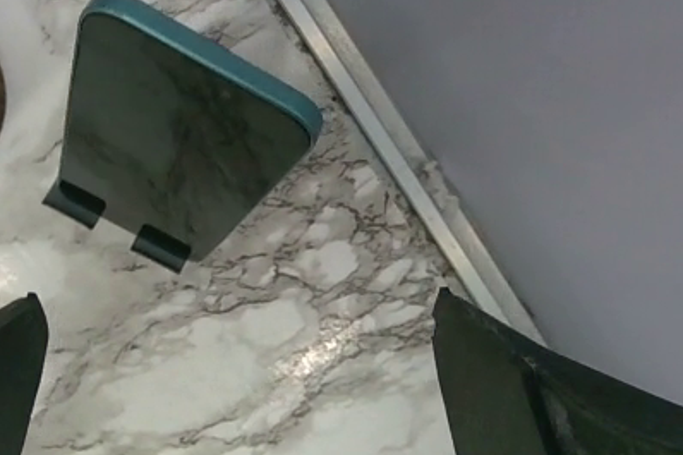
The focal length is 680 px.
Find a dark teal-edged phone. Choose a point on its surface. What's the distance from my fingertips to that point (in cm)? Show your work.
Where the fingertips would meet: pixel (237, 311), depth ~ 14.9 cm
Dark teal-edged phone: pixel (184, 134), depth ~ 20.5 cm
Ahead = object depth - fingertip depth = 20.5 - 14.9 = 5.6 cm
Right of the fingertips ~ -1.8 cm
Down from the fingertips ~ -4.6 cm
Distance = sqrt(ahead**2 + right**2 + down**2) = sqrt(5.6**2 + (-1.8)**2 + (-4.6)**2) = 7.5 cm
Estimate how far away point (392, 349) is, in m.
0.358
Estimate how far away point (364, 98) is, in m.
0.364
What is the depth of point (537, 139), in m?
0.271
